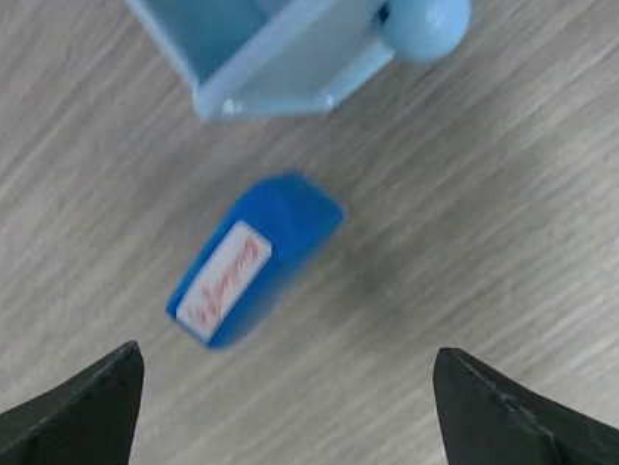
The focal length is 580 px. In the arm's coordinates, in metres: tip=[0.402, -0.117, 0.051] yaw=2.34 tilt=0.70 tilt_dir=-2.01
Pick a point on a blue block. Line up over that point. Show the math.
Blue block: at (282, 222)
Spot straight below the gripper: (327, 320)
Offset right in the image ≈ -0.001 m
Offset up in the image ≈ 0.035 m
Image right, in the arm's axes = (cos(yaw), sin(yaw)) = (cos(2.34), sin(2.34)) = (-0.696, 0.718)
Image up, in the arm's axes = (-sin(yaw), cos(yaw)) = (-0.718, -0.696)
Move = offset right · image right + offset up · image up = -0.001 · (-0.696, 0.718) + 0.035 · (-0.718, -0.696) = (-0.024, -0.025) m
Goal = tip + move = (0.402, -0.117) + (-0.024, -0.025) = (0.378, -0.142) m
Length of the move = √((-0.024)² + (-0.025)²) = 0.035 m
Lined up before moving (within 0.02 m)? 0.035 ≥ 0.02, so no
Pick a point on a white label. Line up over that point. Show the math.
White label: at (242, 253)
Spot straight below the gripper: (327, 320)
Offset right in the image ≈ -0.007 m
Offset up in the image ≈ 0.029 m
Image right, in the arm's axes = (cos(yaw), sin(yaw)) = (cos(2.34), sin(2.34)) = (-0.696, 0.718)
Image up, in the arm's axes = (-sin(yaw), cos(yaw)) = (-0.718, -0.696)
Move = offset right · image right + offset up · image up = -0.007 · (-0.696, 0.718) + 0.029 · (-0.718, -0.696) = (-0.016, -0.025) m
Goal = tip + move = (0.402, -0.117) + (-0.016, -0.025) = (0.386, -0.142) m
Length of the move = √((-0.016)² + (-0.025)²) = 0.030 m
Lined up before moving (within 0.02 m)? 0.030 ≥ 0.02, so no
